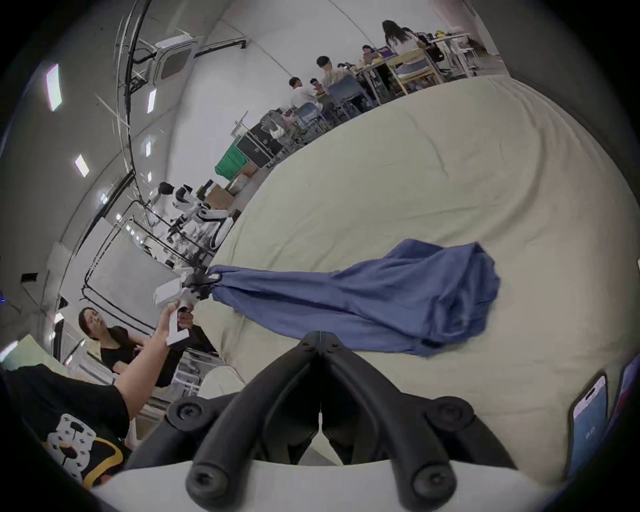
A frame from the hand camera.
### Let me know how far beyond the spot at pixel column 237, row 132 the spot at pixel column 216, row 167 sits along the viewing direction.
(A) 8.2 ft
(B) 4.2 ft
B

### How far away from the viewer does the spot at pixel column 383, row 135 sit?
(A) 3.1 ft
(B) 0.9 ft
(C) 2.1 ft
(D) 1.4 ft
C

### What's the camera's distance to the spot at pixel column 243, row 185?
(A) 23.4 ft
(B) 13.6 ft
A

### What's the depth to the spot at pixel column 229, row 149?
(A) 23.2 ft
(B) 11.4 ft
A

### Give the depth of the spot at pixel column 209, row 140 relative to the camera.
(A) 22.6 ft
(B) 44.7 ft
A

